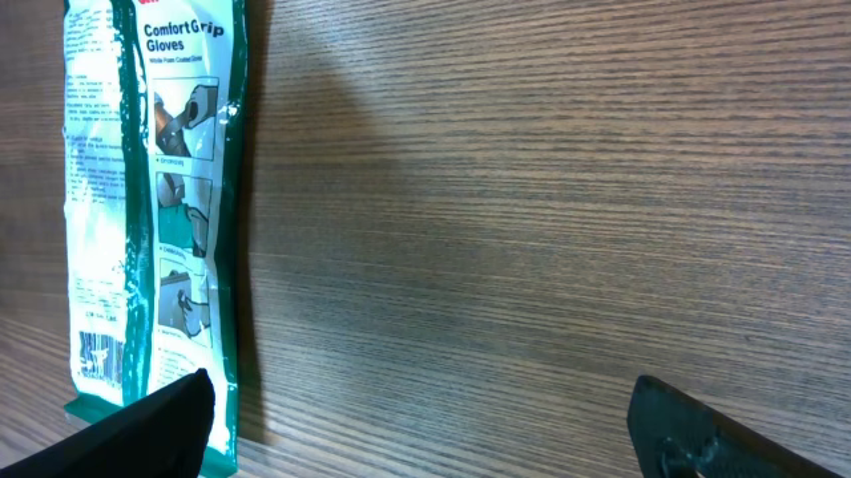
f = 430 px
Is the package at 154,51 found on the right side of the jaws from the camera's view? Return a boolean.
False
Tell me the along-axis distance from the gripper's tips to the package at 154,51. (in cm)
Approximately 16.0cm
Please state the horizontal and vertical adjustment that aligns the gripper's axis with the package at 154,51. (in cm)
13.4cm to the left, then 6.8cm up
